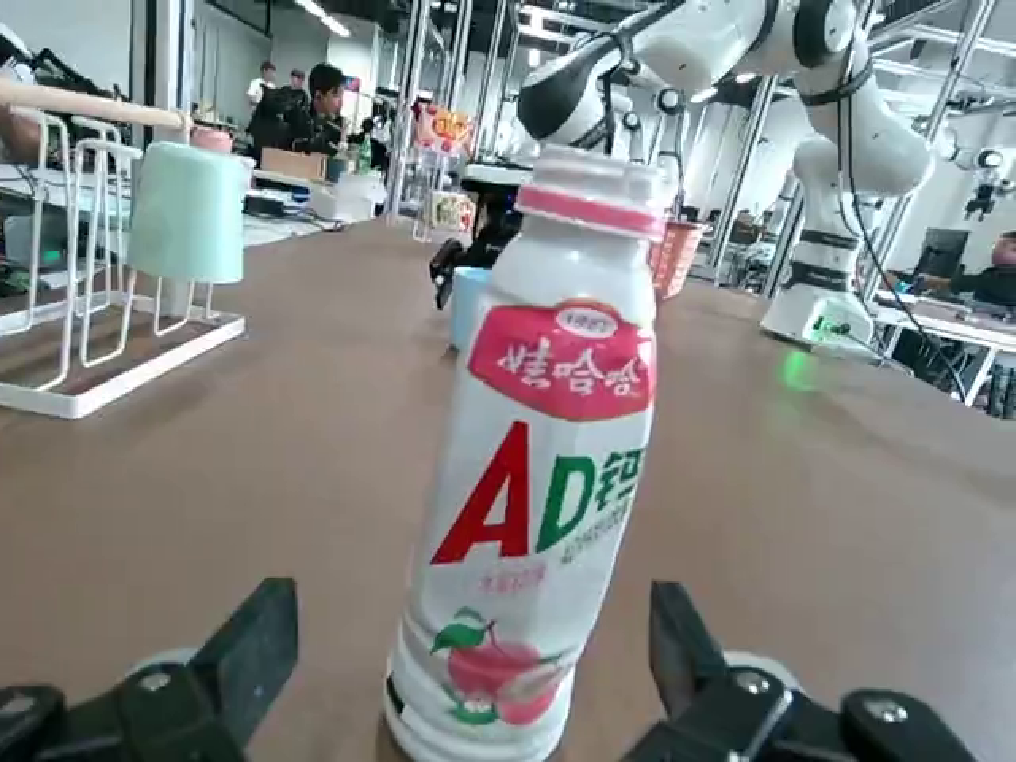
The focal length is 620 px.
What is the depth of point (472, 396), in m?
0.166
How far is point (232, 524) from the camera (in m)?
0.305
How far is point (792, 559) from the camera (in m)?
0.387
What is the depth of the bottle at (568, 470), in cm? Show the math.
True size ≈ 5.6 cm
Edges: (446, 443), (638, 486)
Size in pixels = √((638 - 446)² + (486 - 443)²) = 197 px
Distance = focal length × true size / size in pixels = 620 × 5.6 / 197 = 17.6 cm
